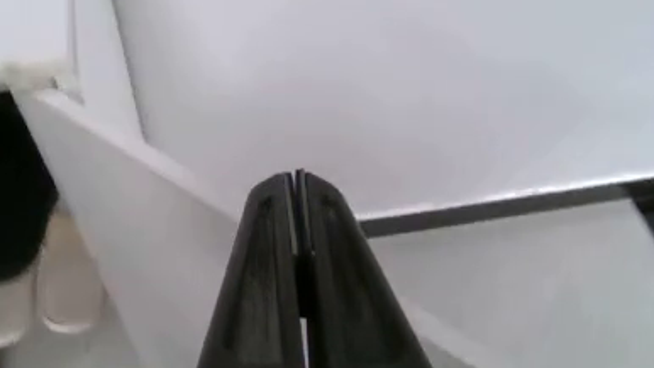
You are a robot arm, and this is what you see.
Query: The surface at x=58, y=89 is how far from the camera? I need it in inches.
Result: 11.6 inches
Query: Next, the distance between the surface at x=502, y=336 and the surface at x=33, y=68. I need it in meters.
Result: 1.072 meters
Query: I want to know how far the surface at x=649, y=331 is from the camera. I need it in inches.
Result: 47.0 inches
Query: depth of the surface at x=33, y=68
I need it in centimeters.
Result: 28.8 centimeters
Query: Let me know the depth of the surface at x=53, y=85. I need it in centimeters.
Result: 29.5 centimeters
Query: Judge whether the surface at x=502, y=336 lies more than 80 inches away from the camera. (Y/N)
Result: N
